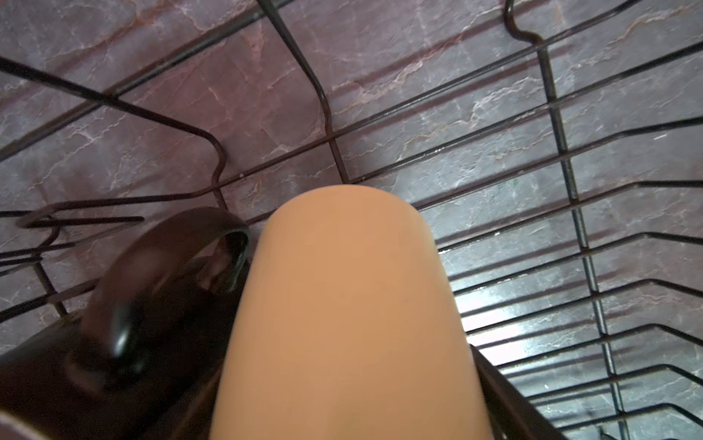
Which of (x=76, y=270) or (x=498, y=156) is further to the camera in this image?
(x=76, y=270)

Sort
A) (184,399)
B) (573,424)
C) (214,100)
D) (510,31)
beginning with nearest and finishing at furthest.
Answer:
(184,399) → (510,31) → (214,100) → (573,424)

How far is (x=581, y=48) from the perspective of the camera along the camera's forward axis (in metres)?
0.137

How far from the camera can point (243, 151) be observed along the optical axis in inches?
6.46

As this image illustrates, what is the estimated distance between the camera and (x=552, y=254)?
160 millimetres

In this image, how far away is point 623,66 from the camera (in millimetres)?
137

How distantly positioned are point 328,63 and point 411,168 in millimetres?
77

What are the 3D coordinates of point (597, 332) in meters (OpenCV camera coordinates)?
(0.162, 0.069, 0.167)

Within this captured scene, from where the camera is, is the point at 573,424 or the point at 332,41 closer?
the point at 332,41

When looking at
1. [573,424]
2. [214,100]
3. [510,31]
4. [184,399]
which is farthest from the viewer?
[573,424]

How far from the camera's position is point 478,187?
0.155 m

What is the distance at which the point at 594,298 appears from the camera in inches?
6.41

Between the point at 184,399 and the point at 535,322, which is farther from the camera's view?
the point at 535,322

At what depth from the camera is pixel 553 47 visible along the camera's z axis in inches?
5.42

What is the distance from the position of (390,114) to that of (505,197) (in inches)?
3.37

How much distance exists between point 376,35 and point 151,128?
0.157m

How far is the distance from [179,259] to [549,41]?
0.664 feet

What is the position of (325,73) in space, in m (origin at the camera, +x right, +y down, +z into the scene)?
(-0.016, -0.083, 0.151)

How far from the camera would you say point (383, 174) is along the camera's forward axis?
0.522 feet

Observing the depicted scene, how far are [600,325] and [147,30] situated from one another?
34.2 centimetres

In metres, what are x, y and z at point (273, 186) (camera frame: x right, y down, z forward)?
(-0.052, -0.021, 0.167)

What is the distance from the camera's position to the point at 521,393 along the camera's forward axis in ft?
0.236

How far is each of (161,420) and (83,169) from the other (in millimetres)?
201
